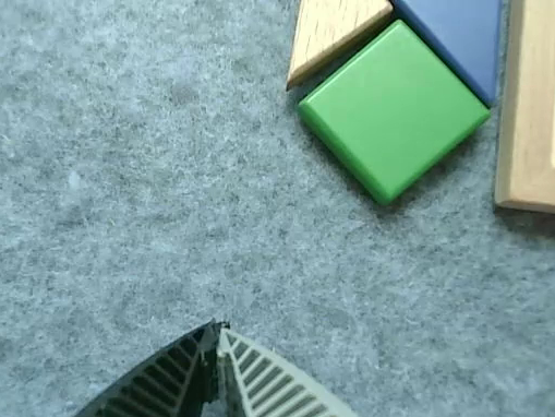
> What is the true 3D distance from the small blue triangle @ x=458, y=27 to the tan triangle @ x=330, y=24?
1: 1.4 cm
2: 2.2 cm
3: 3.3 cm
3
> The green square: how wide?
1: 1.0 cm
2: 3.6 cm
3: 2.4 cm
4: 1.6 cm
2
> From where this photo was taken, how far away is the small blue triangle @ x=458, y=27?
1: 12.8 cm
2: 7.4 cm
1
